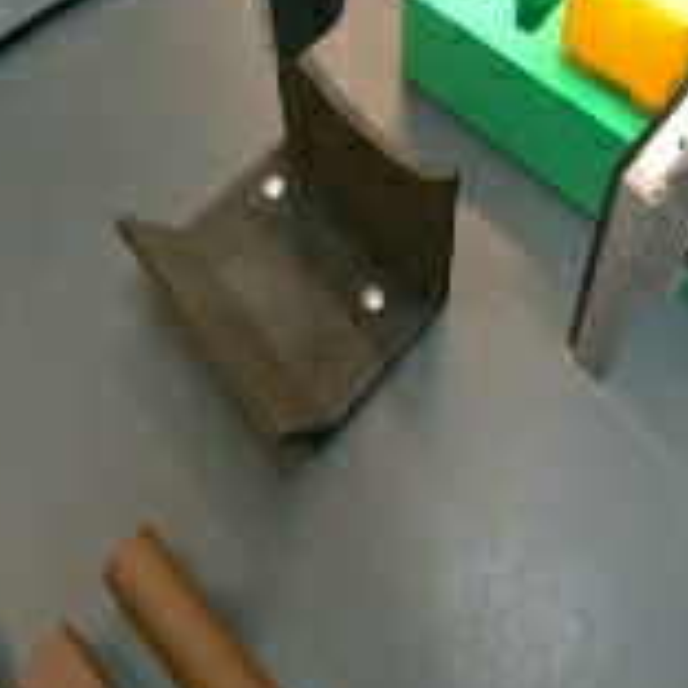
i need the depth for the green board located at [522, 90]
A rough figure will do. Depth: 35 centimeters.
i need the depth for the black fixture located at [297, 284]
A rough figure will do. Depth: 35 centimeters.
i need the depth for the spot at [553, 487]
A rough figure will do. Depth: 30 centimeters.
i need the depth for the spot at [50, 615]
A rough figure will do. Depth: 30 centimeters.
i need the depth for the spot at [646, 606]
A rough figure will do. Depth: 28 centimeters.
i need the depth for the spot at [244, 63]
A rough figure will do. Depth: 42 centimeters.
